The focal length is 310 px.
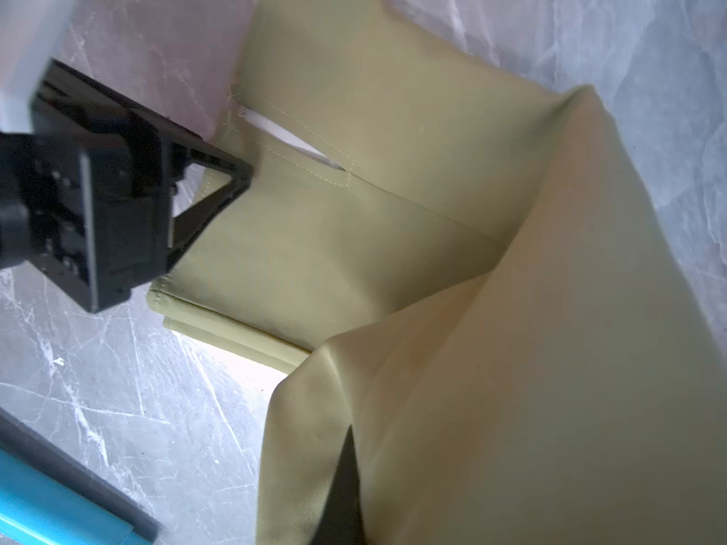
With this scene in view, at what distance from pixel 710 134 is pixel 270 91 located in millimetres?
294

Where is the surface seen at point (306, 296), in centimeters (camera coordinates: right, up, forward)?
(-4.1, -1.6, 22.1)

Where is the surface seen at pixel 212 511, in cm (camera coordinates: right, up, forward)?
(-12.1, -18.0, 25.4)

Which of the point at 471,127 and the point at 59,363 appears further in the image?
the point at 59,363

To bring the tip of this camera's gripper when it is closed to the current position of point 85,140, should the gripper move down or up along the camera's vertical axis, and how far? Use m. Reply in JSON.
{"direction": "up", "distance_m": 0.086}

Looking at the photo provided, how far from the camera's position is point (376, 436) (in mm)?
84

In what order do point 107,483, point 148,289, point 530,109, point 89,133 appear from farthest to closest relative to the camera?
point 107,483
point 148,289
point 530,109
point 89,133

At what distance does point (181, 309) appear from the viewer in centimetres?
22.6

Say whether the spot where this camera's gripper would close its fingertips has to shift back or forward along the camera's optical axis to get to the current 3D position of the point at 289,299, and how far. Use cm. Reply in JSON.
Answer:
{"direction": "forward", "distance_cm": 12.6}

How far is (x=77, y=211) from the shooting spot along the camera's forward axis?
10.4 cm

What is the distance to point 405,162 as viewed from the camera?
0.200 meters

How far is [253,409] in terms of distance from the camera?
238 mm

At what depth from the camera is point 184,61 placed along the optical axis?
0.200 meters

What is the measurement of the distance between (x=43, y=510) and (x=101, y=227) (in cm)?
26.0

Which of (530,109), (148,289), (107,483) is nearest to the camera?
(530,109)

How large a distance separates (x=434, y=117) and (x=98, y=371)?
29.9 cm

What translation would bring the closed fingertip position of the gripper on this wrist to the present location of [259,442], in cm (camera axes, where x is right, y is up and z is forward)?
(-8.2, -7.5, 14.7)

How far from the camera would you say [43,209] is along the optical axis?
4.28 inches

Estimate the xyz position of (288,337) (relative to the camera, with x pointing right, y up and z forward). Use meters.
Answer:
(-0.055, -0.044, 0.227)

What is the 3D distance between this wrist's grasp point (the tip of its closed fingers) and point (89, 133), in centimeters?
12.4

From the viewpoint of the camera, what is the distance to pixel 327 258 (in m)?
0.215

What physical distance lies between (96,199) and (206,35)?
0.508 feet

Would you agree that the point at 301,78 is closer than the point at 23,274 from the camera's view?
Yes

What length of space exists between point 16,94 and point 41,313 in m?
0.207

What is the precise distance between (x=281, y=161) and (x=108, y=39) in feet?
0.436

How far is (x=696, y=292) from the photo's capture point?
21.2cm

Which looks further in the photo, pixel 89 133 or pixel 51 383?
pixel 51 383
